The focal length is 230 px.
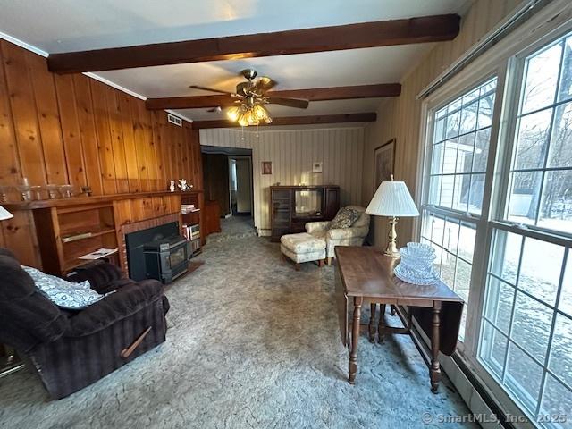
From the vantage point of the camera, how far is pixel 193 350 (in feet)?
6.20

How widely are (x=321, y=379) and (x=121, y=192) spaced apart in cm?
314

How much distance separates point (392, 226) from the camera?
6.44 ft

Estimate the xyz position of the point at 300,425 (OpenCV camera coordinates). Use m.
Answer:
(0.08, 1.17, 1.28)

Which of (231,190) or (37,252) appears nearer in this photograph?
(37,252)

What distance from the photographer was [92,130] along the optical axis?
2645mm

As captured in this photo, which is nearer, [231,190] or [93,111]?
[93,111]

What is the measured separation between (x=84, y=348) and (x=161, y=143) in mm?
3139

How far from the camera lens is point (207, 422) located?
131cm

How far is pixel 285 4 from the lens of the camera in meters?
1.50

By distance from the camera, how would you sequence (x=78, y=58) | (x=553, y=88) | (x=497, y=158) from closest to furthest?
(x=553, y=88), (x=497, y=158), (x=78, y=58)

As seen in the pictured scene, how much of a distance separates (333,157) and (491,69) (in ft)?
13.1

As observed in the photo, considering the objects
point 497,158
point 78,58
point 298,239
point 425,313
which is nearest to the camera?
point 497,158

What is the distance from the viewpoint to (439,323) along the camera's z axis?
4.81 ft

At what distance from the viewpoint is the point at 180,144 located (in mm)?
4230

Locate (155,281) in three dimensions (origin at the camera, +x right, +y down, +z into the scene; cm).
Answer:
(-105, 54, 187)

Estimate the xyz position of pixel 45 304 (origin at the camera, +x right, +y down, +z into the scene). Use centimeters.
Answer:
(-128, 48, 123)

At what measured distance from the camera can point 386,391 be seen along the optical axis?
4.89 feet

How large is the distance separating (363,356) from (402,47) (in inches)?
102

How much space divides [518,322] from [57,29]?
357 centimetres

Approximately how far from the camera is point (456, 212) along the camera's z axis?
1.67m

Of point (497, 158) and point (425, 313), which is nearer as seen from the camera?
point (497, 158)

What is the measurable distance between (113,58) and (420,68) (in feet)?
9.19
